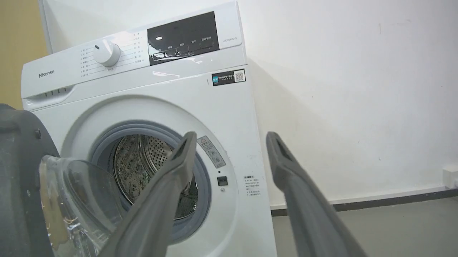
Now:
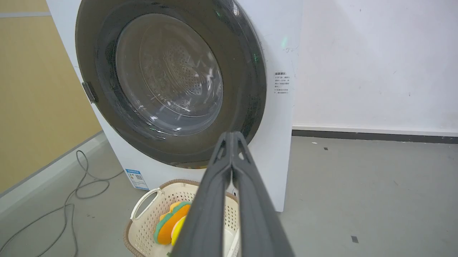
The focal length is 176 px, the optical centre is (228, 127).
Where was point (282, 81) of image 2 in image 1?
[252, 184]
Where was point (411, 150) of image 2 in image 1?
[403, 214]
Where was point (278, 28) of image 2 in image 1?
[240, 140]
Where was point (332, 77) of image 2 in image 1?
[306, 153]
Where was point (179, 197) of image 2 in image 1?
out of view
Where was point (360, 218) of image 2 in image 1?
out of view
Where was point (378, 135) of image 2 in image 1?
[366, 202]
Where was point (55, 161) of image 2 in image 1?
out of view
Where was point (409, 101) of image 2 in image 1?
[382, 166]
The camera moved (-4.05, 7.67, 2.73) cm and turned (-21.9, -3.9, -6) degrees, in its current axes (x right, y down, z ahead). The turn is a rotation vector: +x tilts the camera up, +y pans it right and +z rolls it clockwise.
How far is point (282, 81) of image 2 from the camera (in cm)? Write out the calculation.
In image 1: (252, 184)
Lens distortion: small
Without the rotation = (252, 184) rotated by (21.9, 3.9, 6) degrees = (261, 118)
Shift in y = 118 − 81 = 37 px
Pixels from centre = 118 − 127 = -9 px
Depth = (focal length × move down − pixels from centre × move ahead) / shift = (176 × 7.67 − (-9) × 2.73) / 37 = (1349.92 − (-24.57)) / 37 = 1374.49 / 37 = 37.1 cm
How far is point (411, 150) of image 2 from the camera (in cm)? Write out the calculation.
In image 1: (403, 214)
Lens distortion: too large to triangulate
Depth ≈ 81.9 cm
